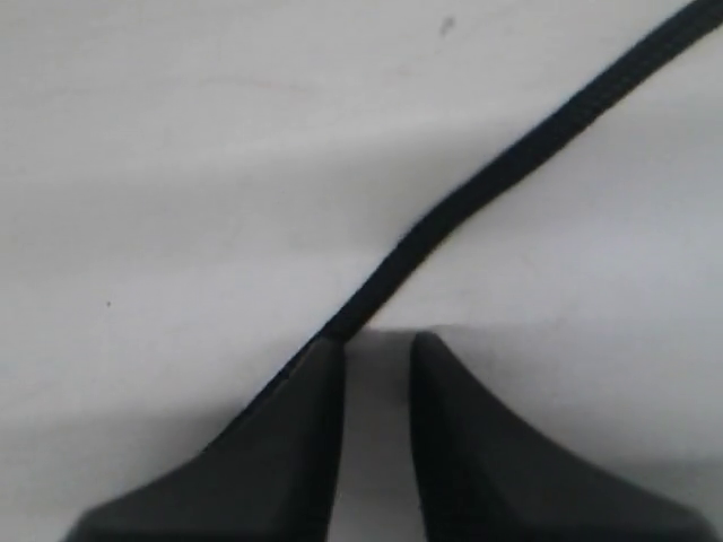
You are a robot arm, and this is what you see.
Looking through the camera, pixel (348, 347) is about 12.8 cm away.
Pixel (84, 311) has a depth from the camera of 13.7 cm.
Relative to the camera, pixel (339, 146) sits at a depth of 12.7 cm.
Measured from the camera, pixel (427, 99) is 12.4 cm away.
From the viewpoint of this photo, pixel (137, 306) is 13.5 cm away.
